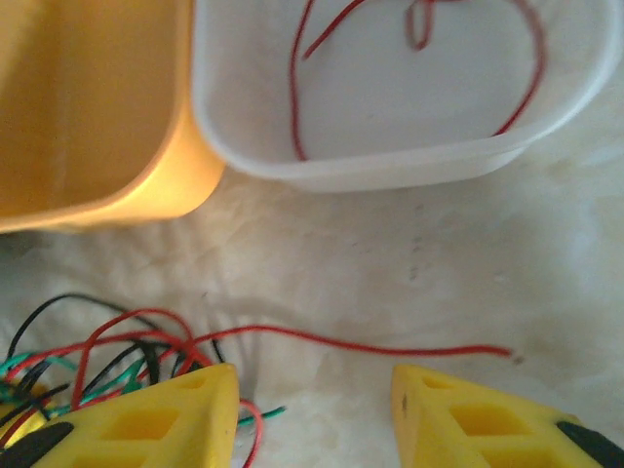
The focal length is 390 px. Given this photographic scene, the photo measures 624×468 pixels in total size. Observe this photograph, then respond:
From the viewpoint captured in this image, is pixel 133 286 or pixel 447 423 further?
pixel 133 286

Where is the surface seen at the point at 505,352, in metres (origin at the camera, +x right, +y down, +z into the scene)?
(0.088, 0.052, 0.173)

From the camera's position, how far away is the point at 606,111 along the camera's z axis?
0.178 meters

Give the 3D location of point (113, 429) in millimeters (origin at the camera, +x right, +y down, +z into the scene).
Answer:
(-34, 33, 65)

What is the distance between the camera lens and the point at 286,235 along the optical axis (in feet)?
0.706

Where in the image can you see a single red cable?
[392, 351]

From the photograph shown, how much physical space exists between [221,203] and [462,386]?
18.3 centimetres

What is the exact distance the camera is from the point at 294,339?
20.3 cm

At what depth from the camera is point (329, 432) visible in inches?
7.44

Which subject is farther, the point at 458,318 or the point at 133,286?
the point at 133,286

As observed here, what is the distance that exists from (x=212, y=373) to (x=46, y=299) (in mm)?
237

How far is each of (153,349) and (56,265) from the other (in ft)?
0.350

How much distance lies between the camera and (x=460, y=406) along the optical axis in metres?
0.071

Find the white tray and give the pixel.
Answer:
[371,174]

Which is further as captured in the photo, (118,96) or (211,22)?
(118,96)

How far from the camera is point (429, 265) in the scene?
0.189 meters

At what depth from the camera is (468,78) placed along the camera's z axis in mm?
195

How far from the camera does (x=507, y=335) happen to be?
0.174m

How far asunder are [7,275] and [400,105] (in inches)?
11.51
